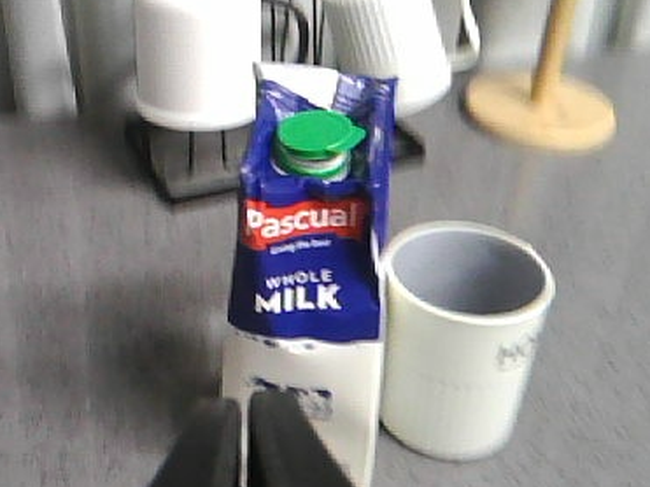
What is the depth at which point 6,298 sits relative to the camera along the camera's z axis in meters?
0.533

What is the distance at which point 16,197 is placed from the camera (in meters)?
0.628

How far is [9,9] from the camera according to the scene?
68.8cm

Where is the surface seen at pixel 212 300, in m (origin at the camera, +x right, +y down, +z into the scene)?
(-0.072, 0.036, 0.546)

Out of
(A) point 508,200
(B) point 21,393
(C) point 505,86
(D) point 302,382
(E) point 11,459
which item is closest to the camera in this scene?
(D) point 302,382

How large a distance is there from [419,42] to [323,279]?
0.336 metres

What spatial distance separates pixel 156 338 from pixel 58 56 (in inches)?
12.83

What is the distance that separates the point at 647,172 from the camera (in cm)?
70.7

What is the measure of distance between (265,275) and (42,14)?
17.64 inches

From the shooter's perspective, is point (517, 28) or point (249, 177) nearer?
point (249, 177)

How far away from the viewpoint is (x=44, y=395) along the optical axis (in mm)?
470

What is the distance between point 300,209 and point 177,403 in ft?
0.604

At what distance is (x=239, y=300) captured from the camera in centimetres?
35.9

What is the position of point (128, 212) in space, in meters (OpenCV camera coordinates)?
(-0.144, -0.023, 0.623)

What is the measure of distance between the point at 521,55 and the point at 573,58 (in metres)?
0.053

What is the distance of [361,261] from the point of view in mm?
351

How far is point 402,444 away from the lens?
1.523ft

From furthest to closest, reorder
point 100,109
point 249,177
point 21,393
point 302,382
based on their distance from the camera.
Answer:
point 100,109
point 21,393
point 302,382
point 249,177

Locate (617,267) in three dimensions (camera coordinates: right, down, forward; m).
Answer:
(0.197, 0.016, 0.600)

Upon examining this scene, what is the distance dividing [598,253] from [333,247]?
0.324 m

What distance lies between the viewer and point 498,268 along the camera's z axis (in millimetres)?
475

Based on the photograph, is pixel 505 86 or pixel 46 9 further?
pixel 505 86

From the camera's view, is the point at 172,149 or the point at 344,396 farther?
the point at 172,149
